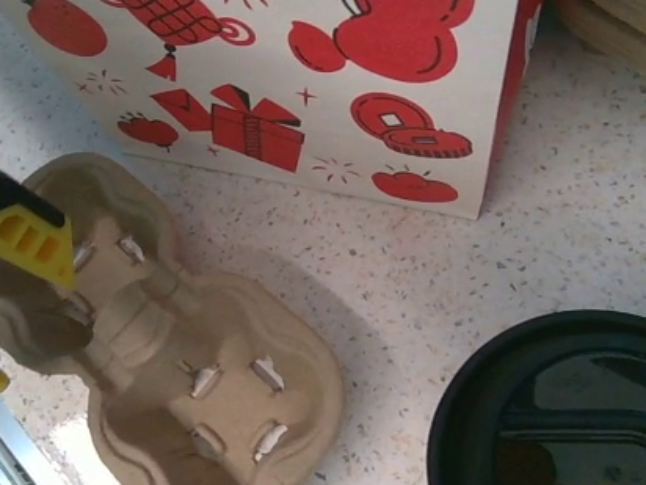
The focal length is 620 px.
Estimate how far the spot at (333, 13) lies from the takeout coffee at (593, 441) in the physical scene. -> 149 mm.
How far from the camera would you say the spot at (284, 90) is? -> 258 mm.
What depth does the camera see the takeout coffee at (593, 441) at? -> 158 mm.
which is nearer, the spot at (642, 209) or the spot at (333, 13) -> The spot at (333, 13).
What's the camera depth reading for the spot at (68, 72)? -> 295 mm.
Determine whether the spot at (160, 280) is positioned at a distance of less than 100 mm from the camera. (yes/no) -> No.
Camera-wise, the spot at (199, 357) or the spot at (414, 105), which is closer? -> The spot at (414, 105).
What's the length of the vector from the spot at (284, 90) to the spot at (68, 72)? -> 117 mm.
